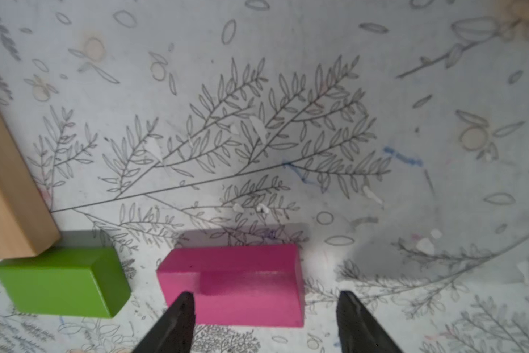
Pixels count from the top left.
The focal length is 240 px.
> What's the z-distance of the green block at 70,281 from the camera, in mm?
115
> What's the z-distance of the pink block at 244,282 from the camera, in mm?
95
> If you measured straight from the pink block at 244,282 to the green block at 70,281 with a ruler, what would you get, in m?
0.087
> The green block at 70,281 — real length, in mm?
63
